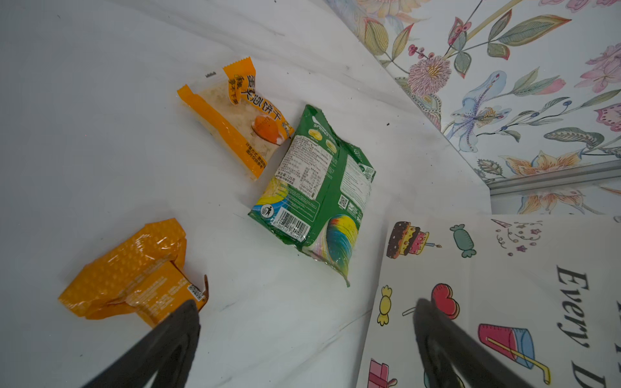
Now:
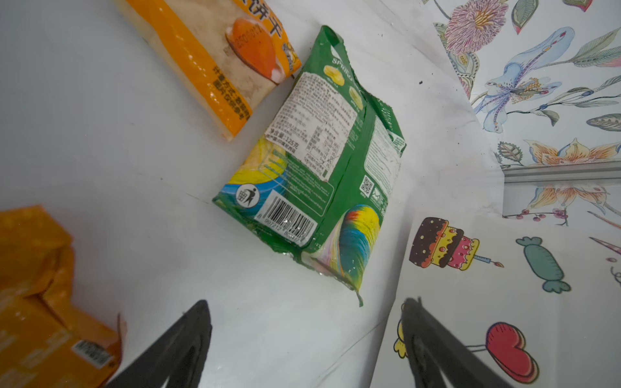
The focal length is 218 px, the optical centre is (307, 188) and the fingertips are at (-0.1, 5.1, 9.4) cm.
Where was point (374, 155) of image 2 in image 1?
[347, 181]
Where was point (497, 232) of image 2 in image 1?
[440, 225]
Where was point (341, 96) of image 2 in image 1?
[320, 146]
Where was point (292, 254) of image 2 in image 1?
[296, 246]
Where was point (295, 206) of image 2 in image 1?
[295, 216]
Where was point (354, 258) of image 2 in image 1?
[339, 251]
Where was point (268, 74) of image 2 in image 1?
[275, 141]
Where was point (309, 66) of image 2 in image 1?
[299, 131]
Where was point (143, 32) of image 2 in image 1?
[210, 130]
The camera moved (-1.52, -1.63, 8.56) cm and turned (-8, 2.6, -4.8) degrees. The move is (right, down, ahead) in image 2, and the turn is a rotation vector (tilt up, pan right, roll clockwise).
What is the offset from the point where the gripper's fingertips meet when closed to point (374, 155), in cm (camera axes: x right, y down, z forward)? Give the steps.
In image 1: (347, 181)
Lens distortion: small
Corrected for the turn = (347, 181) rotated by (8, -2.6, 4.8) degrees = (339, 153)
Parallax in x = 339 − 374 = -35 px
Pixels from centre = 339 − 307 = 32 px
Depth = (focal length × move right − pixels from centre × move ahead) / parallax = (218 × (-1.52) − 32 × 8.56) / (-35) = (-331.36 − 273.92) / (-35) = -605.28 / (-35) = 17.3 cm
Right of the camera = (x − centre x) × depth / focal length = (374 − 307) × 17.3 / 218 = 5.3 cm
Down from the camera = (y − centre y) × depth / focal length = (155 − 188) × 17.3 / 218 = -2.6 cm
From the fingertips = (right, down, depth) − fingertips = (5.3, -2.6, 17.3) − (-0.1, 5.1, 9.4) = (5.4, -7.7, 7.9) cm
Is that point where the fingertips would close? no
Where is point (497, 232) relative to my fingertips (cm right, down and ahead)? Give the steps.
In image 1: (440, 225)
Lens distortion: small
Corrected for the turn = (440, 225) rotated by (8, -2.6, 4.8) degrees = (423, 204)
Parallax in x = 423 − 497 = -74 px
Pixels from centre = 423 − 307 = 116 px
Depth = (focal length × move right − pixels from centre × move ahead) / parallax = (218 × (-1.52) − 116 × 8.56) / (-74) = (-331.36 − 992.96) / (-74) = -1324.32 / (-74) = 17.9 cm
Right of the camera ≈ 15.7 cm
Down from the camera ≈ 3.4 cm
From the fingertips = (right, down, depth) − fingertips = (15.7, 3.4, 17.9) − (-0.1, 5.1, 9.4) = (15.8, -1.7, 8.5) cm
Is that point where the fingertips would close? no
